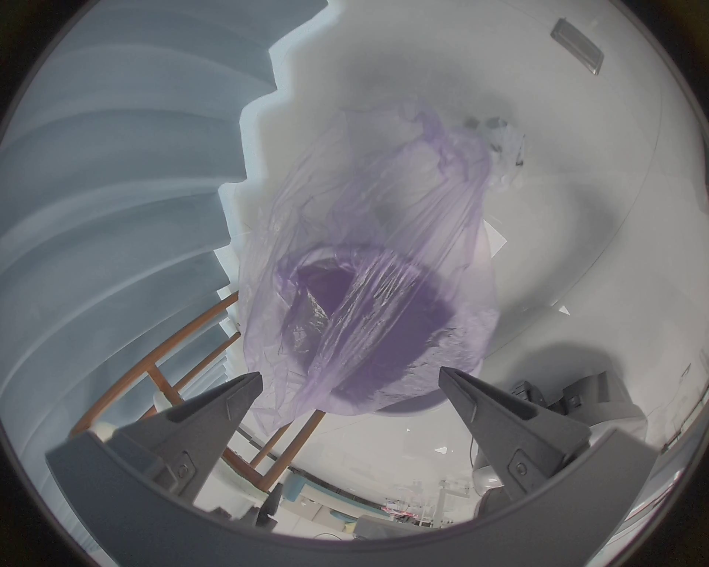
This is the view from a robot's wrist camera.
Which object lies further away from the lens, point [292, 152] or point [422, 140]?
Answer:
Point [292, 152].
does point [229, 208] sit closer to the lens than point [431, 119] does
Answer:
No.
Pick the farther one: point [509, 356] or point [449, 437].
Answer:
Point [449, 437].
Has point [329, 169] got more than 600 millimeters of space between it and the camera?
Answer:
No.
Length of the straight line joining point [422, 140] and point [292, 152]?
Answer:
~261 millimeters.
